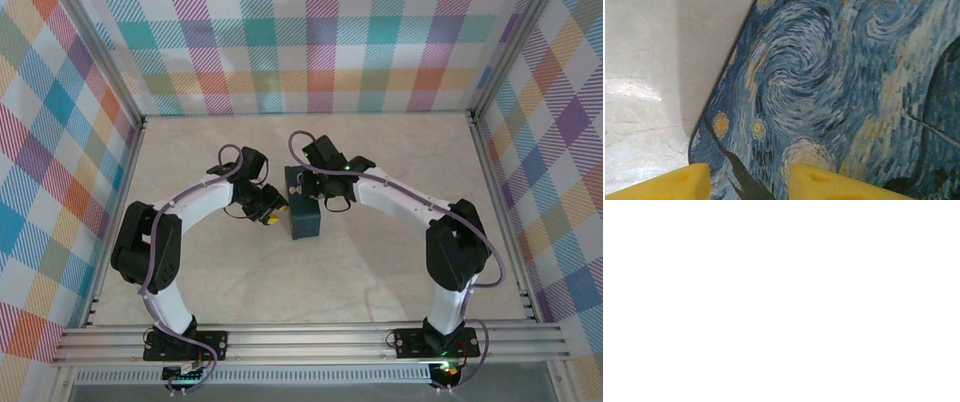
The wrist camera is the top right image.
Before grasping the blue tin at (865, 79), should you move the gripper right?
yes
